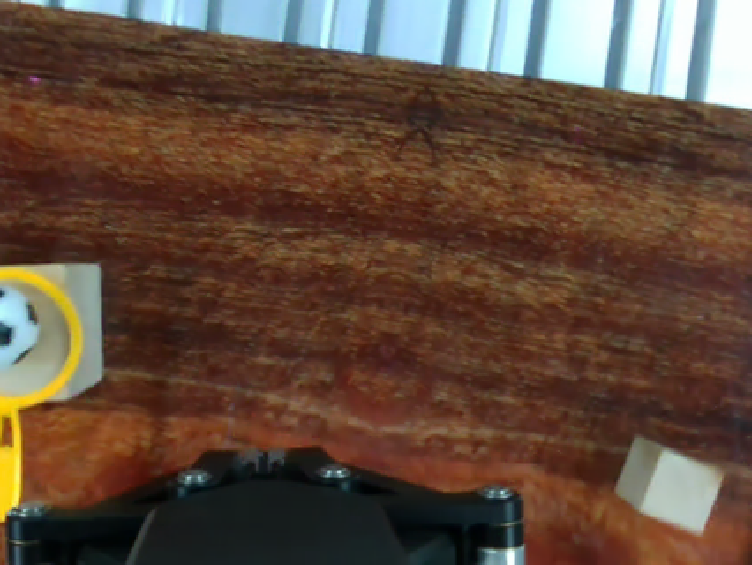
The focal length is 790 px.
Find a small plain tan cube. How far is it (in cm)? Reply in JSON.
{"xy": [669, 484], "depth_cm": 36.1}
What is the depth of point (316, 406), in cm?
39.6
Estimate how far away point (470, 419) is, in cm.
39.4
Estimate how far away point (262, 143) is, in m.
0.40
